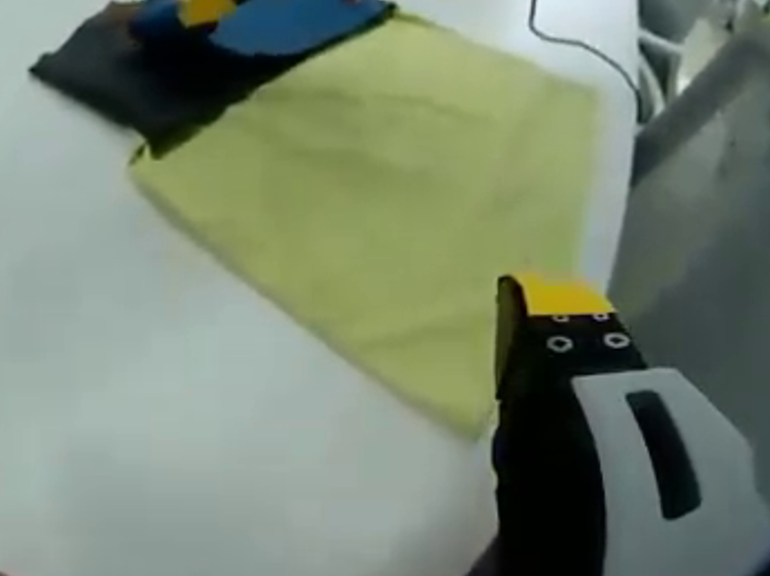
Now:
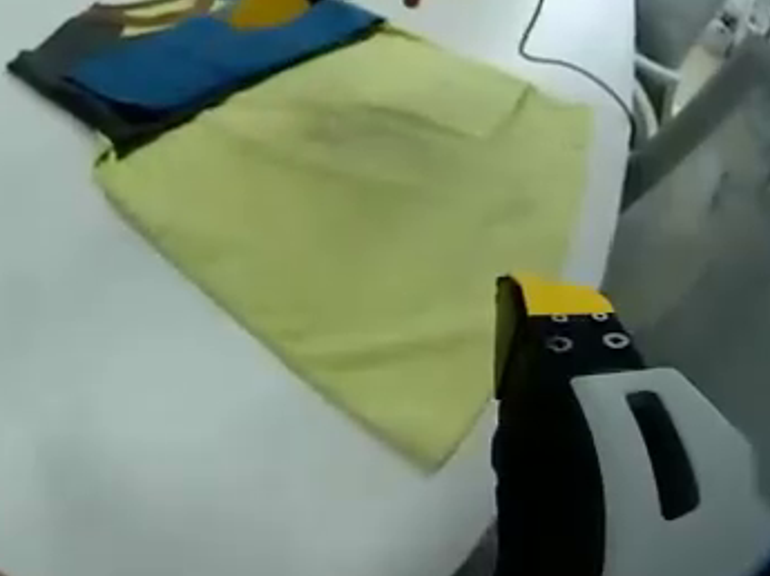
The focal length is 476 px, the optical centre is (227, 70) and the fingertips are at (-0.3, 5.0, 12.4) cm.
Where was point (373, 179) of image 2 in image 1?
[399, 166]
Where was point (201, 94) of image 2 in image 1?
[228, 89]
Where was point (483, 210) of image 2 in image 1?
[500, 194]
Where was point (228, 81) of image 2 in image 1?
[253, 74]
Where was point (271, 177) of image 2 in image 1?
[303, 167]
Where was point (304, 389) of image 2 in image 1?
[348, 371]
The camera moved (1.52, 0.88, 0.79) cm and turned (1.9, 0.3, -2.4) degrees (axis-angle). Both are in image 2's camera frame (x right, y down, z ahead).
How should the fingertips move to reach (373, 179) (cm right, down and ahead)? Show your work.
Same point in image 1: (399, 166)
Lens distortion: too large to triangulate
Estimated depth ≈ 27.8 cm
Right of the camera ≈ 9.0 cm
Down from the camera ≈ 6.8 cm
Offset = (right, down, depth) − fingertips = (9.0, 6.8, 27.8) − (-0.3, 5.0, 12.4) = (9.3, 1.8, 15.4) cm
Between the fingers? no
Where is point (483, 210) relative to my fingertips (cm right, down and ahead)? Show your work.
Same point in image 1: (500, 194)
Lens distortion: too large to triangulate
Estimated depth ≈ 25.4 cm
Right of the camera ≈ 15.8 cm
Down from the camera ≈ 8.7 cm
Offset = (right, down, depth) − fingertips = (15.8, 8.7, 25.4) − (-0.3, 5.0, 12.4) = (16.1, 3.7, 13.0) cm
Between the fingers? no
